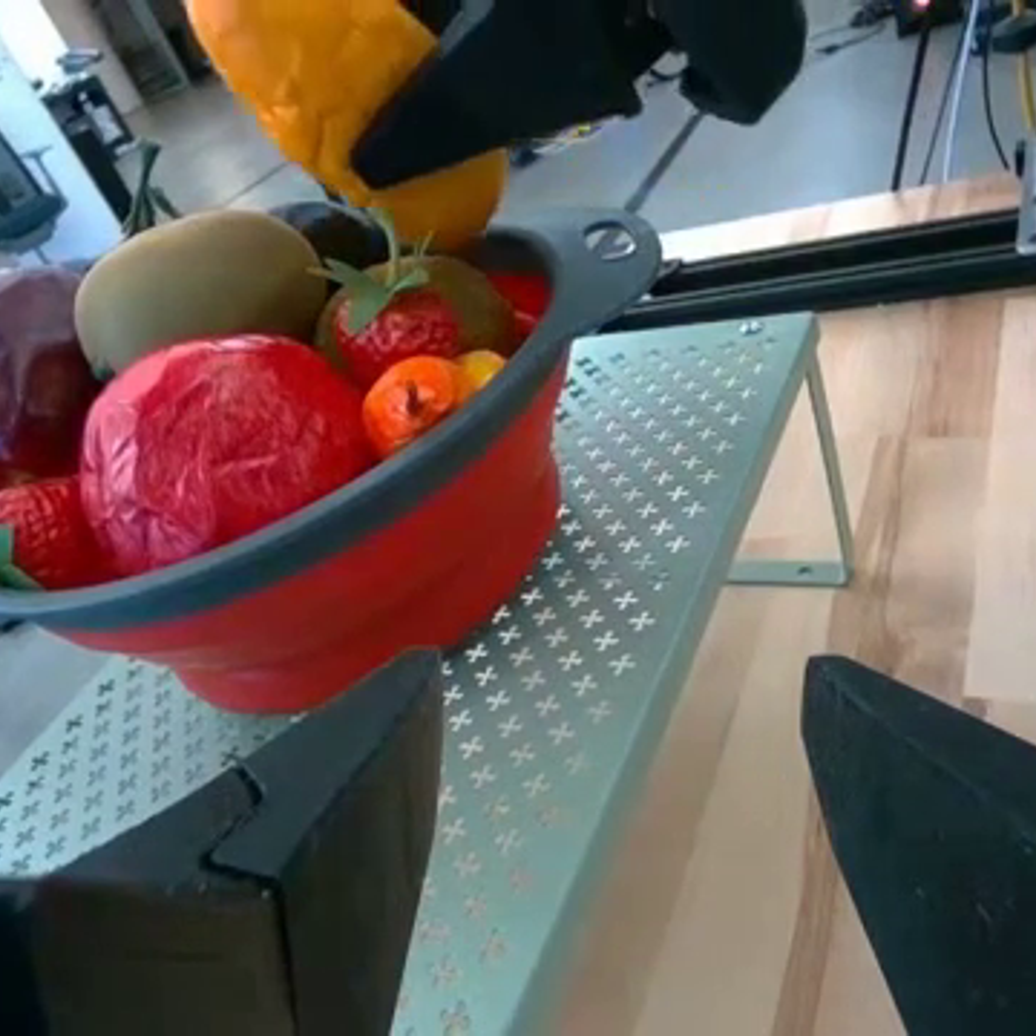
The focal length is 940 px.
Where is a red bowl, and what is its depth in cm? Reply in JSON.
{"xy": [369, 579], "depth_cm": 22.8}
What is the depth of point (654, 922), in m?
0.333
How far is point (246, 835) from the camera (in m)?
0.063
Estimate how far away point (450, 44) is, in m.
0.244
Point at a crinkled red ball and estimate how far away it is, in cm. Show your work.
Location: (223, 427)
Edges: (80, 490), (352, 386)
Apparent size = √((352 − 80)² + (490 − 386)²) = 291 px
Actual size ≈ 6.9 cm
Distance from the camera = focal length × actual size ÷ apparent size = 940 × 6.9 ÷ 291 = 22.3 cm
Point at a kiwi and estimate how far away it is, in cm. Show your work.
Location: (208, 277)
Edges: (75, 308), (319, 263)
Apparent size = √((319 − 75)² + (308 − 263)²) = 248 px
Actual size ≈ 6.7 cm
Distance from the camera = focal length × actual size ÷ apparent size = 940 × 6.7 ÷ 248 = 25.4 cm
